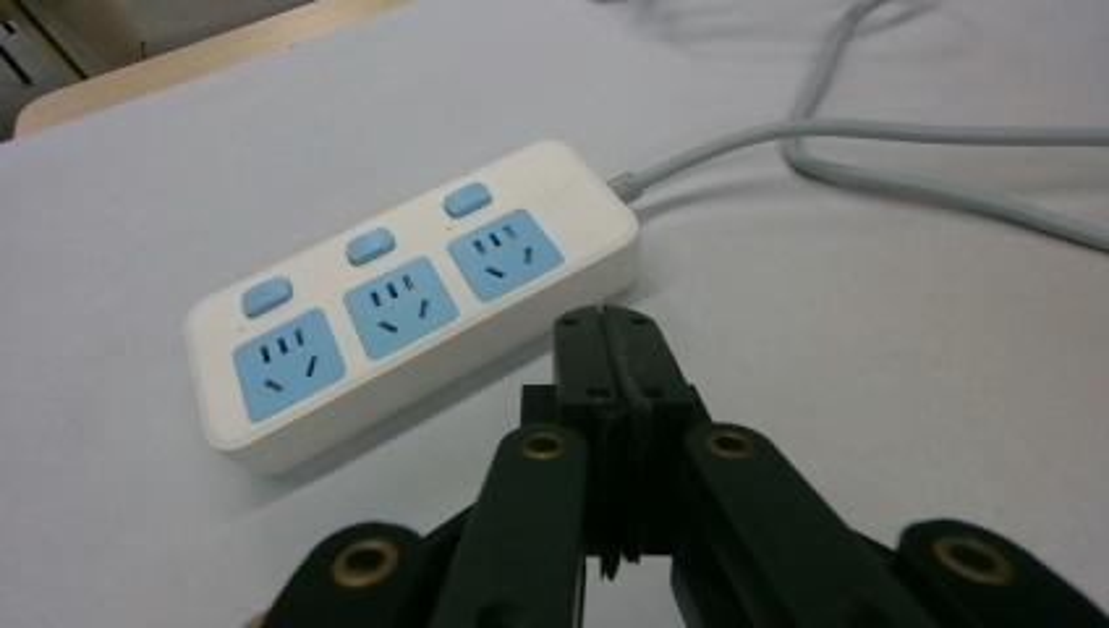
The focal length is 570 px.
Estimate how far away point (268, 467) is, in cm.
19.1
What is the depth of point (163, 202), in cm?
29.4
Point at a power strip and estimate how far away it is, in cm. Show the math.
Location: (385, 310)
Edges: (201, 407), (615, 199)
Apparent span = sqrt((615 - 201)^2 + (407 - 199)^2) = 463 px
Actual span: about 16.3 cm
Depth = focal length * actual span / apparent span = 570 * 16.3 / 463 = 20.1 cm
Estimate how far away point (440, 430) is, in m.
0.20
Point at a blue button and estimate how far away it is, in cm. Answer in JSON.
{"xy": [270, 294], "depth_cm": 20.8}
